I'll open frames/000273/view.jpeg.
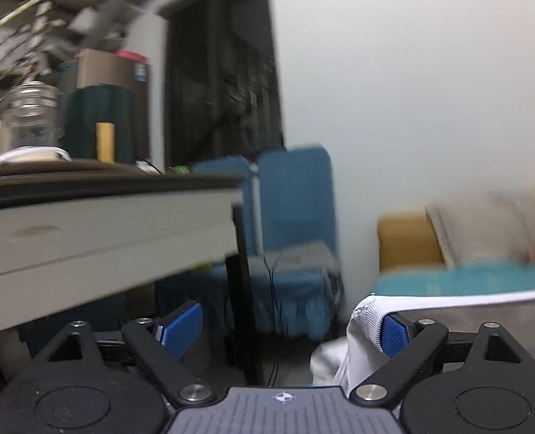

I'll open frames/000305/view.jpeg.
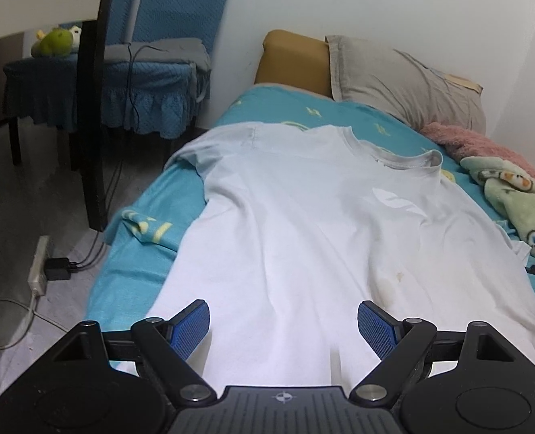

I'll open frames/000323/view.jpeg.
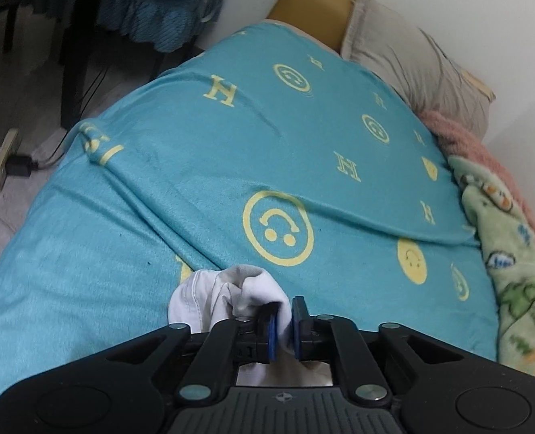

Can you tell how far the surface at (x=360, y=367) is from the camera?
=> About 6.8 cm from the camera.
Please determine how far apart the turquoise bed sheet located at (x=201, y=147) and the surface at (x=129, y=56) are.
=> 98.1 cm
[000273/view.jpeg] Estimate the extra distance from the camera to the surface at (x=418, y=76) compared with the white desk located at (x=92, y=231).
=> It's 69.6 cm farther away.
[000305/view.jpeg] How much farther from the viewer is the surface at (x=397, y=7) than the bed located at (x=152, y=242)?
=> That's about 61.3 cm.
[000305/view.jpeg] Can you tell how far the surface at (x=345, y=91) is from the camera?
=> The surface at (x=345, y=91) sits about 88.3 cm away.
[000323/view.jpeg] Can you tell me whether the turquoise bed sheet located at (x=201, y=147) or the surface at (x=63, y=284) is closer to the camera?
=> I'd say the surface at (x=63, y=284).
